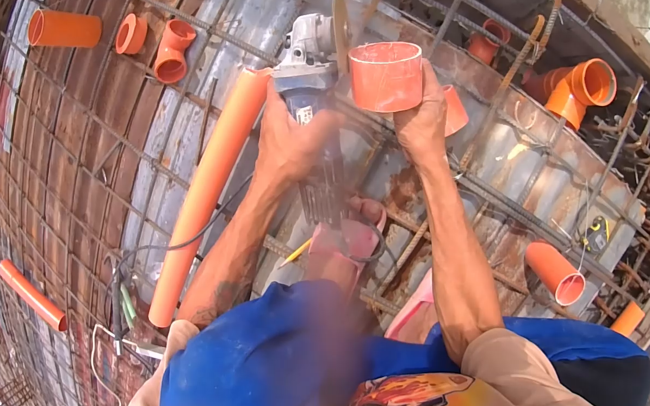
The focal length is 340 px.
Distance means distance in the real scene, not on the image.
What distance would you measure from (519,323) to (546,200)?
0.274 m

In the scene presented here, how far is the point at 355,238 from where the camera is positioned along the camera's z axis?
55.3 centimetres

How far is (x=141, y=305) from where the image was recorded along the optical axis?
0.820 meters

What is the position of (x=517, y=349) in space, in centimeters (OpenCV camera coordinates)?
(18.6, 15.0, 26.8)

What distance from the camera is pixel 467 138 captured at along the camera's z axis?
0.528 meters

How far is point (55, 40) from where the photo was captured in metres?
0.522

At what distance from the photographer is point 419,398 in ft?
0.790

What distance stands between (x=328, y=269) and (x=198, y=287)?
0.239 m

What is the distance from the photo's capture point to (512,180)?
1.804 feet

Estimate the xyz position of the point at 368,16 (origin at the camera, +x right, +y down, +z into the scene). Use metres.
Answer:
(0.070, -0.301, 0.479)

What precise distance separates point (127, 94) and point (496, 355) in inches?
33.27

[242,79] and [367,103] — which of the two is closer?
[367,103]

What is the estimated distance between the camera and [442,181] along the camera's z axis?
36.4 cm

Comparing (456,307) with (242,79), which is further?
(242,79)

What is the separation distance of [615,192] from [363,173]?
552 millimetres

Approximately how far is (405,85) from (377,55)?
72 millimetres

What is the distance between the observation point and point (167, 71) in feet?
1.935

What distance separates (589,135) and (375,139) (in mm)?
601

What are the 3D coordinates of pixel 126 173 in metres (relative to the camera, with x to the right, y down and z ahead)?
(-0.480, -0.060, 0.706)

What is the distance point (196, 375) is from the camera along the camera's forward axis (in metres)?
0.180
